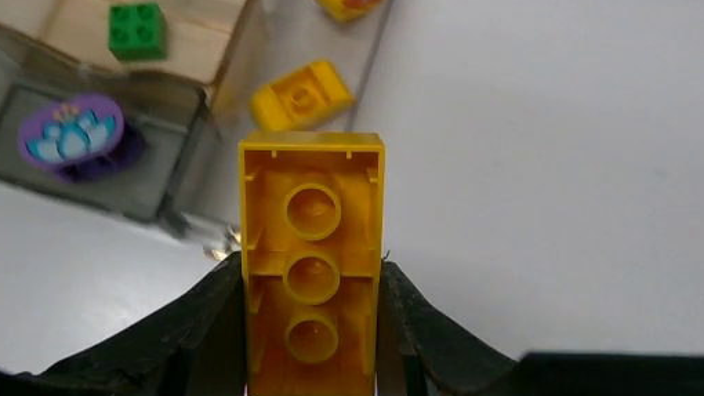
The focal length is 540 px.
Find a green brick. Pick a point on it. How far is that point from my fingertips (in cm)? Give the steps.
Where the fingertips would meet: at (313, 271), depth ≈ 14.9 cm
Green brick: at (137, 26), depth ≈ 34.6 cm
Ahead = object depth - fingertip depth = 34.6 - 14.9 = 19.7 cm
Right of the fingertips ≈ -12.1 cm
Down from the fingertips ≈ -13.5 cm
Total distance = √(ahead² + right² + down²) = √(19.7² + (-12.1)² + (-13.5)²) = 26.8 cm
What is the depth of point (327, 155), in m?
0.123
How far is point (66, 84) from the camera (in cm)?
35.4
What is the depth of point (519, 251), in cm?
33.9
